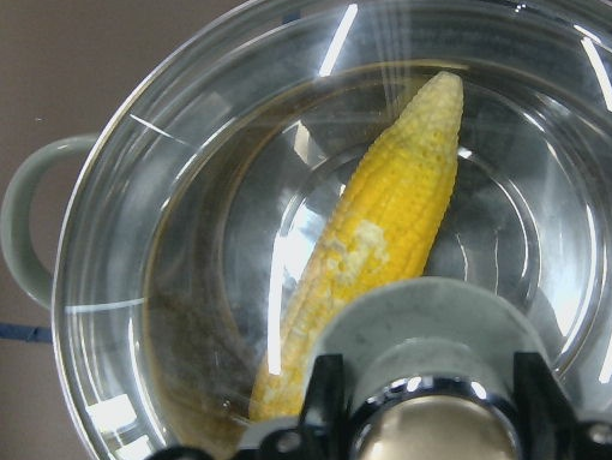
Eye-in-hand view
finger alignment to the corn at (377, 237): 1.6 centimetres left, then 2.9 centimetres up
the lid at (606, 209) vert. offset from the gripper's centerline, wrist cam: 3.7 centimetres up
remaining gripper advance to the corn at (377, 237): 6.9 centimetres
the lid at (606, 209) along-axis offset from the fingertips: 9.8 centimetres
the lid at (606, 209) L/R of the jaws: right
